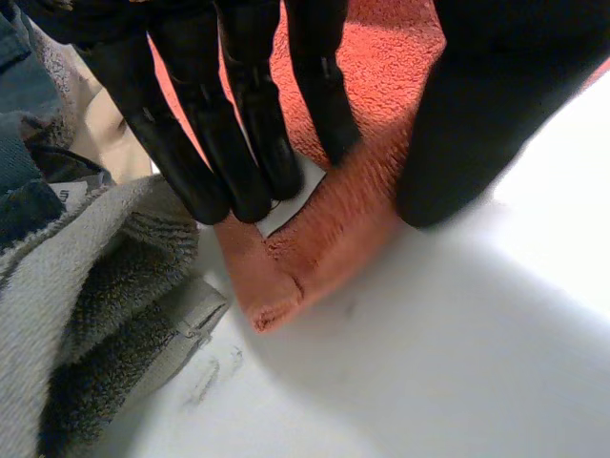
What's the as-the-crow-flies distance from the spot at pixel [362, 270] to the grey towel at pixel [87, 316]?
(A) 1.8 inches (B) 0.9 inches (C) 3.6 inches (D) 7.0 inches
-> (C) 3.6 inches
Find the real distance, not the image one, between the spot at pixel [459, 420] and the spot at pixel [181, 302].
(A) 2.1 inches (B) 7.1 inches (C) 3.9 inches
-> (C) 3.9 inches
Find the distance between the spot at pixel [328, 322] and the spot at pixel [361, 354].
-> 0.6 inches
The spot at pixel [328, 322] is how far from the camera?
(A) 4.5 inches (B) 9.7 inches
-> (A) 4.5 inches
What is the direct line distance between the spot at pixel [371, 278] and the spot at pixel [70, 101]?
(A) 13.5 inches (B) 29.1 inches (C) 19.8 inches (D) 9.2 inches
-> (D) 9.2 inches
between the spot at pixel [459, 420] and the grey towel at pixel [87, 316] which is further from camera
(A) the grey towel at pixel [87, 316] (B) the spot at pixel [459, 420]
-> (A) the grey towel at pixel [87, 316]
Say which is nearer to the lens: the spot at pixel [181, 302] or the spot at pixel [361, 354].
(A) the spot at pixel [181, 302] (B) the spot at pixel [361, 354]
-> (B) the spot at pixel [361, 354]
Is the spot at pixel [371, 278] at less than 8 inches from the camera?
(A) Yes (B) No
-> (A) Yes
